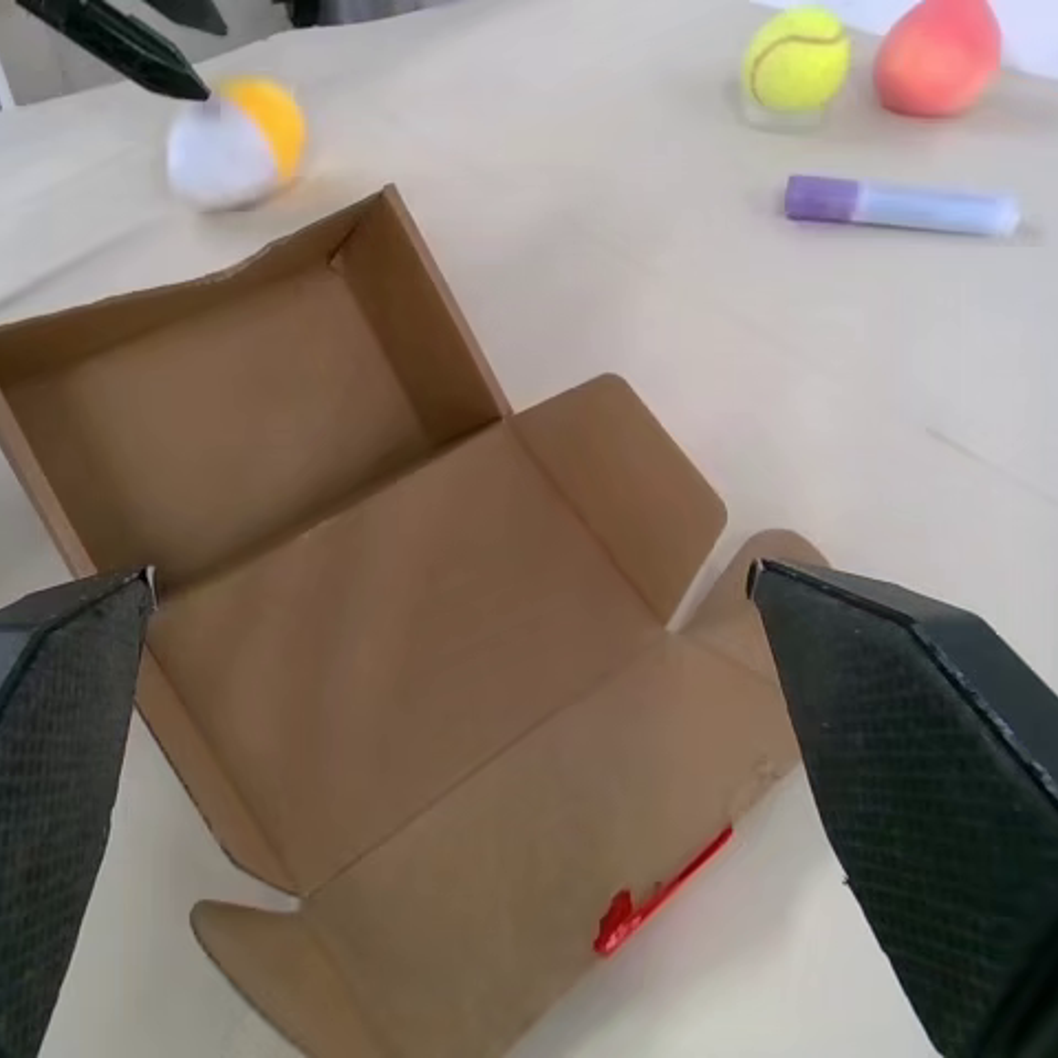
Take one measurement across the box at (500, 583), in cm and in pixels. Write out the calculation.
True size: about 17.7 cm
Edge pixels: (152, 730), (715, 494)
Size in pixels = sqrt((715 - 152)^2 + (730 - 494)^2) = 610 px
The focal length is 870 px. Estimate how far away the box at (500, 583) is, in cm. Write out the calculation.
Depth = focal length * true size / size in pixels = 870 * 17.7 / 610 = 25.2 cm
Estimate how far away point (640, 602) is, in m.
0.285
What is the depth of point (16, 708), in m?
0.067
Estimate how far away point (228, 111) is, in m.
0.497
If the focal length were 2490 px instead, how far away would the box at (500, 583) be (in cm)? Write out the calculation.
Depth = focal length * true size / size in pixels = 2490 * 17.7 / 610 = 72.3 cm
